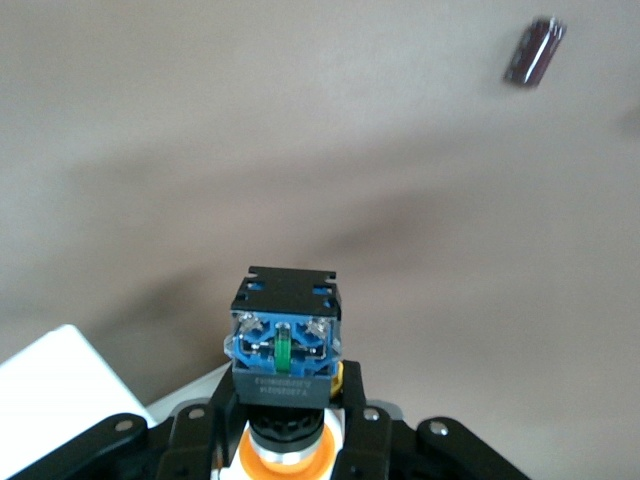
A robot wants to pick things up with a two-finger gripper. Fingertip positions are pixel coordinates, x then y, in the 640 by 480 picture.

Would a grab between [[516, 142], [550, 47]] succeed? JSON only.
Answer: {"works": false, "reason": "finger_hits_object"}

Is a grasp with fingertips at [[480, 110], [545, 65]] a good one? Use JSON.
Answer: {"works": false, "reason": "finger_hits_object"}

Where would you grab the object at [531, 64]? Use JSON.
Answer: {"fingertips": [[504, 45], [560, 61]]}

